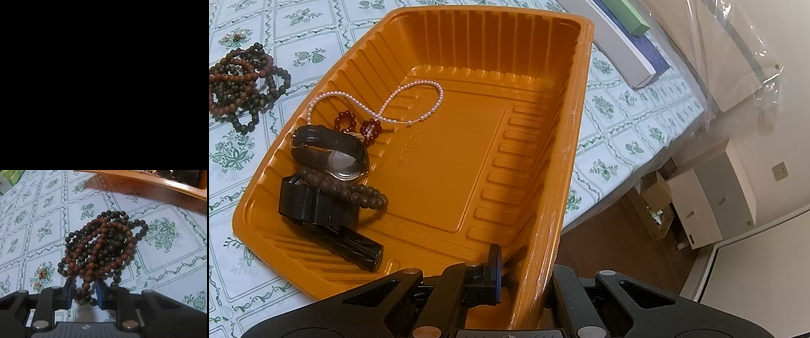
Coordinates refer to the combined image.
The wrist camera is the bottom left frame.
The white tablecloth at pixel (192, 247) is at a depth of 5.9 inches.
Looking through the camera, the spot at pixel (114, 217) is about 8.0 inches away.
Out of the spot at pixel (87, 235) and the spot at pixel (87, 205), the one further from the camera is the spot at pixel (87, 205).
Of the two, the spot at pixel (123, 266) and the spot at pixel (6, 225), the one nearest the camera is the spot at pixel (123, 266).
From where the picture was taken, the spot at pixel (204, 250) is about 5.6 inches away.
